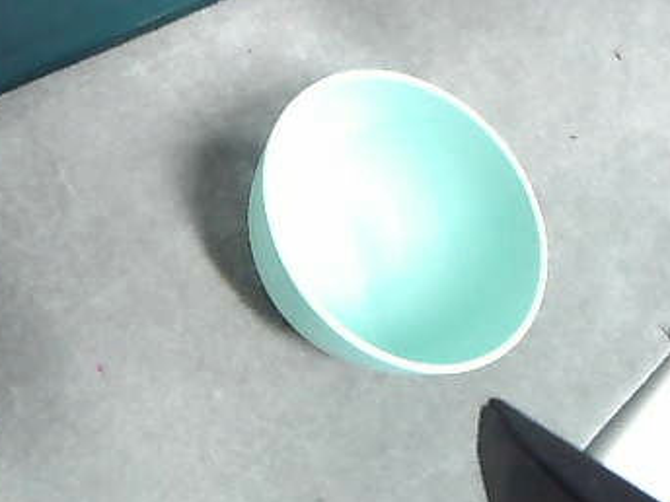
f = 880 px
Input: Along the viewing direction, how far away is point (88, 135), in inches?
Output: I'd say 13.4 in.
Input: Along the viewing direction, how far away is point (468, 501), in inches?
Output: I'd say 14.4 in.
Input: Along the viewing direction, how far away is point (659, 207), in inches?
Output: I'd say 19.0 in.
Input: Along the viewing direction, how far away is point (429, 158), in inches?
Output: I'd say 15.3 in.
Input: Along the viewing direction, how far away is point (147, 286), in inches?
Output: I'd say 13.0 in.
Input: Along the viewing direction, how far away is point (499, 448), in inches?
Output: I'd say 4.6 in.
